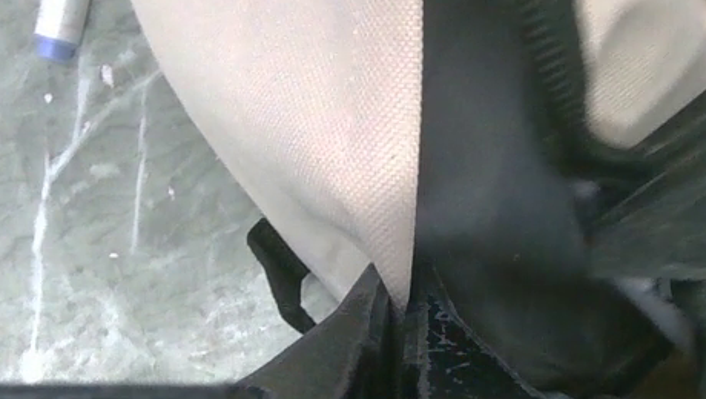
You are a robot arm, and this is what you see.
front-most of the point at x=140, y=303, the point at x=634, y=212:
the point at x=634, y=212
measured depth of the point at x=161, y=324:
254 millimeters
sensor-to-point at x=106, y=207 distance:
243 millimeters
measured depth of the point at x=115, y=98:
237 millimeters
the point at x=29, y=135 depth:
233 millimeters
lens-to-point at x=0, y=5 distance:
225 millimeters
